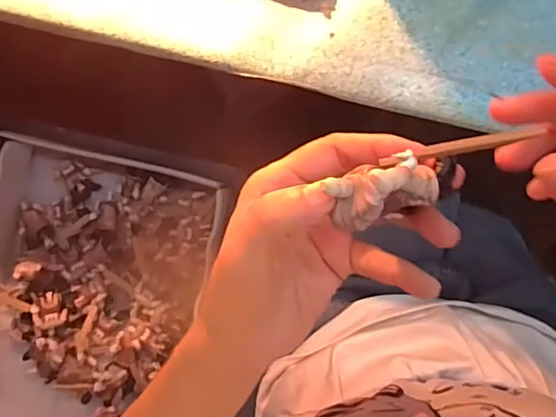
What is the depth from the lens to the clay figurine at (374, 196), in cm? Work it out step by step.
Edges: (331, 214), (436, 176)
Physical size across the view: about 4.2 cm
Size in the image = sqrt((436 - 331)^2 + (214 - 176)^2) = 112 px
Focal length: about 520 px
Distance = focal length * physical size / size in the image = 520 * 4.2 / 112 = 19.5 cm
